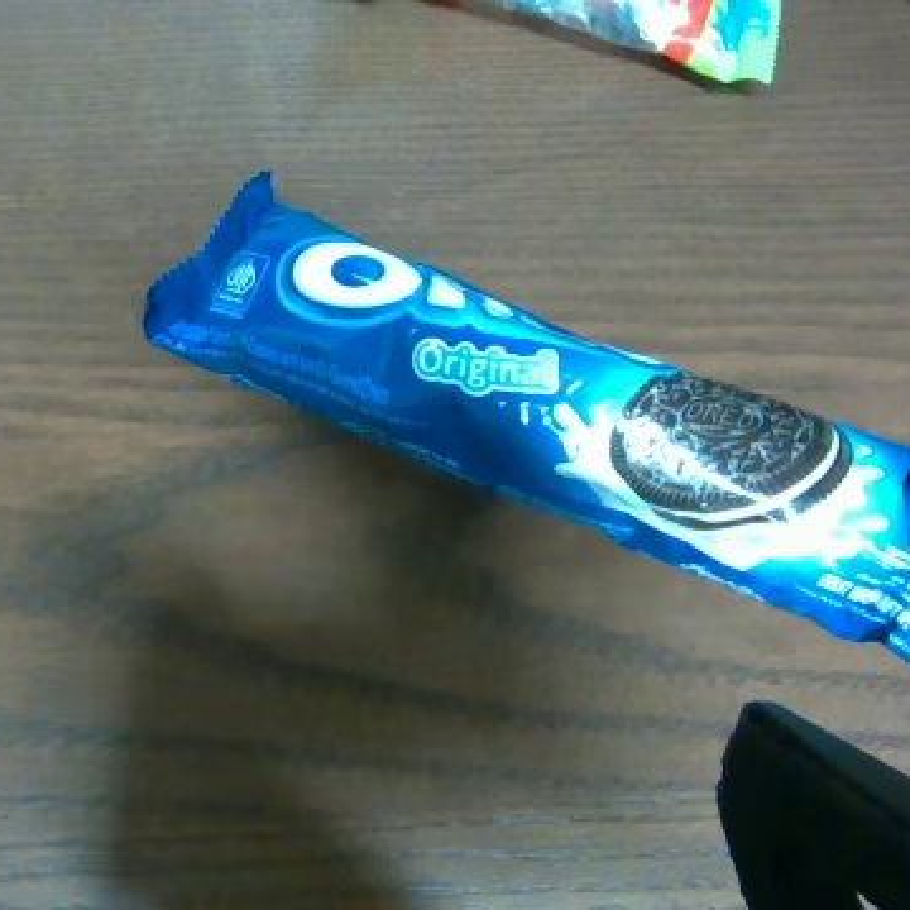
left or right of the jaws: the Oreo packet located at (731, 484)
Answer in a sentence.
The Oreo packet located at (731, 484) lies to the gripper's right.
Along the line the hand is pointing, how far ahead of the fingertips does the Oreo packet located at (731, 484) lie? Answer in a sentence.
The approach depth from the fingertips to the Oreo packet located at (731, 484) is about 3.0 in.
